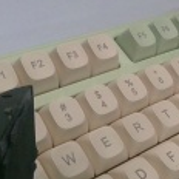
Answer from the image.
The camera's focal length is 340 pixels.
Measure how much further back the spot at (153, 50) is relative to the keyboard at (145, 122).
1.4 in
Would you say the spot at (28, 16) is behind the spot at (39, 142), depth-wise, from the camera's view? (Y/N)
Y
What's the camera's distance to the spot at (151, 147)?
6.0 in
Camera distance of the spot at (125, 122)?
5.9 in
